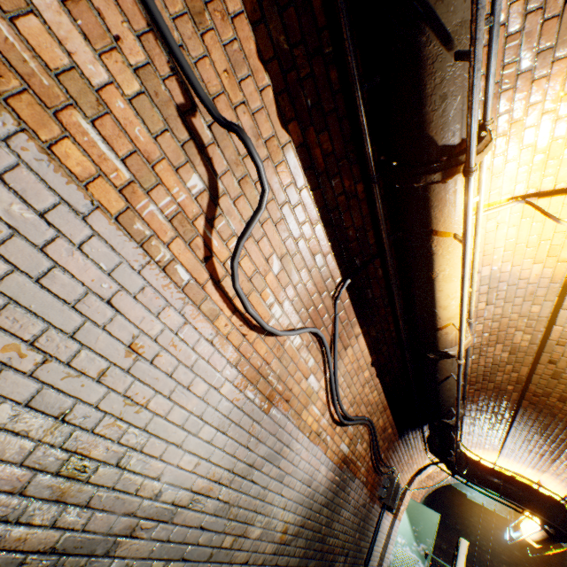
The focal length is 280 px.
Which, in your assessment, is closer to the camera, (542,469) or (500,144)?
(500,144)

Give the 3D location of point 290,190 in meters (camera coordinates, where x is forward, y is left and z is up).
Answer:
(1.90, -0.04, 0.63)

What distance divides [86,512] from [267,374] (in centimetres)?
125

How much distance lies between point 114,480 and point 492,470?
7.14m

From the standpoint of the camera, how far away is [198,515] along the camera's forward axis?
1.90 m

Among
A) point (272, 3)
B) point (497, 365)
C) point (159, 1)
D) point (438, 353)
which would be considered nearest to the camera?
point (159, 1)

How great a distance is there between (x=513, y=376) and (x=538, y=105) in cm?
420

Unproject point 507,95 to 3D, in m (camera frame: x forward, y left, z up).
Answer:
(1.96, -1.55, 1.30)

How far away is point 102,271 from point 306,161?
1.38 m

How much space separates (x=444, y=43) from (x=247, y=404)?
2.31 meters

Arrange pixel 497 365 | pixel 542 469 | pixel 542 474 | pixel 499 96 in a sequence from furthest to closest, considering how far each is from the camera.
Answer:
1. pixel 542 474
2. pixel 542 469
3. pixel 497 365
4. pixel 499 96

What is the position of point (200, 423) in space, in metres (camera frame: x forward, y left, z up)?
(1.78, 0.52, -0.88)

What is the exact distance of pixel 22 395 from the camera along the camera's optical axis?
3.53 feet

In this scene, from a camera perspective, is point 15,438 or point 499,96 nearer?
point 15,438

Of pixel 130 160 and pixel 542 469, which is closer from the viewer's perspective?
pixel 130 160

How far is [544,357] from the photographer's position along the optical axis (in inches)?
149

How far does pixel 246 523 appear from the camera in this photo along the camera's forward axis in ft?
7.68

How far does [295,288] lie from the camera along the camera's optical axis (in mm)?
2240

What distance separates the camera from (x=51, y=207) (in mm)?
1050

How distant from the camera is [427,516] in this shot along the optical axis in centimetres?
812

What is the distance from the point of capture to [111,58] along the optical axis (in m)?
1.09

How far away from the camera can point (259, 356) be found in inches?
82.7

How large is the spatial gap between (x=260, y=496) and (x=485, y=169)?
3052mm
